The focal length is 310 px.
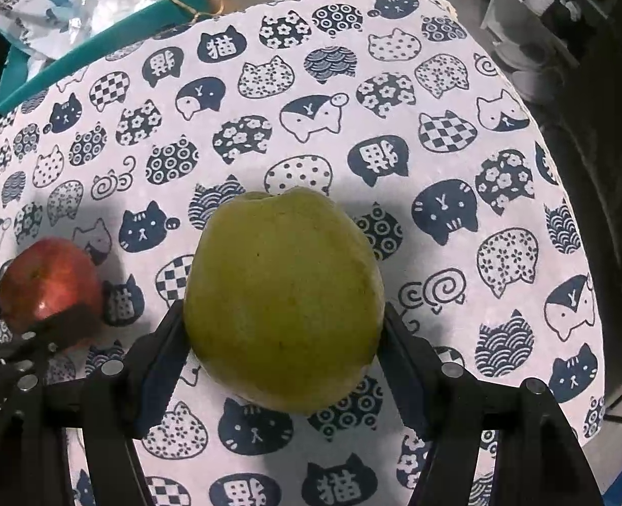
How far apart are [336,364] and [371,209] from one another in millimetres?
113

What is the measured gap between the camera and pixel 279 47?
0.666ft

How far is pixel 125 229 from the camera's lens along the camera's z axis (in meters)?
0.188

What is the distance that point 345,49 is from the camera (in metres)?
0.203

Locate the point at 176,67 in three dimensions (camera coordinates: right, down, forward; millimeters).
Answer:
(-104, -146, 198)

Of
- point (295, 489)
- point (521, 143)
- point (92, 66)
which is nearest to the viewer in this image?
point (295, 489)

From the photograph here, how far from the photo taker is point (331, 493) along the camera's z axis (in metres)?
0.134

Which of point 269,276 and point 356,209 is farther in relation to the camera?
point 356,209

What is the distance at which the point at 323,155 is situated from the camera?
0.191m

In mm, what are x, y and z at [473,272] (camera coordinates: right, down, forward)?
(93, 13, 162)

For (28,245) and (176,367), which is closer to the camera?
(176,367)

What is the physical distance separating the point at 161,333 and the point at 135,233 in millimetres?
128

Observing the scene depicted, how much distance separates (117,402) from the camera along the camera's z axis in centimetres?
6.0

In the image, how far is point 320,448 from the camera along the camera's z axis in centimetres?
14.6

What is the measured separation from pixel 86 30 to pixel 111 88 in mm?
230

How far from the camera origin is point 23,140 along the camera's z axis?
7.50 inches

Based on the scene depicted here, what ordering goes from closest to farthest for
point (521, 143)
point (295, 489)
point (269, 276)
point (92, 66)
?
point (269, 276), point (295, 489), point (521, 143), point (92, 66)

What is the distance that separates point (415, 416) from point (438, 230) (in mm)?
123

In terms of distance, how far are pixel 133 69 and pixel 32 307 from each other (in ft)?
0.666

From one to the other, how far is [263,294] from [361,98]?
0.560ft

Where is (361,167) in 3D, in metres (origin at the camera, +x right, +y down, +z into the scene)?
(0.031, -0.052, 0.186)

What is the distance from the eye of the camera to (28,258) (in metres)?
0.126

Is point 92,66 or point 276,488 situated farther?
point 92,66
